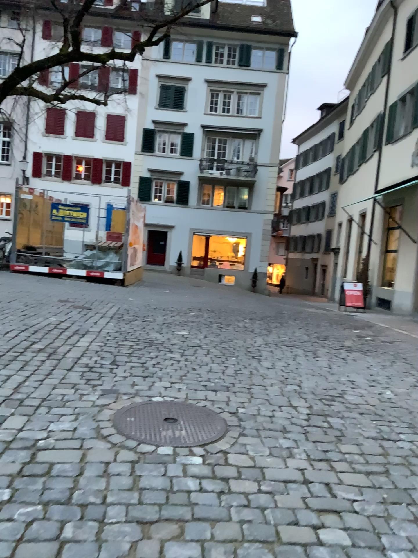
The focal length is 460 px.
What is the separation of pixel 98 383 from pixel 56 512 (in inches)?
69.7

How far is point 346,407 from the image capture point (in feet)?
12.4

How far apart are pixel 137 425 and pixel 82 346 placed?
82.4 inches

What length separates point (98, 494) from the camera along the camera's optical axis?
2.19 meters

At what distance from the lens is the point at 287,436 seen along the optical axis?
3066 millimetres

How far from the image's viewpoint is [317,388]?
13.9ft

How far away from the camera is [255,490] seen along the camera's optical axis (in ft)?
7.70

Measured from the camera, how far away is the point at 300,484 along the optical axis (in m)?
2.46

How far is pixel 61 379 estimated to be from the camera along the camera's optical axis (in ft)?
12.5

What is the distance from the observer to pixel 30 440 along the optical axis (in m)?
2.71

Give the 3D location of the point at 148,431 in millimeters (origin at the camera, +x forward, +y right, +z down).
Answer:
(2912, -380, 1001)

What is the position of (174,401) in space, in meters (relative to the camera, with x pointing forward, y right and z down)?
(3.53, -0.26, 0.98)

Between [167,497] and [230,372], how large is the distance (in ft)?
7.67

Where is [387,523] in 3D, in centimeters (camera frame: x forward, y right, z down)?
(220, 86, 119)

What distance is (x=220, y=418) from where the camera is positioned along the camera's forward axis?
3.24 metres
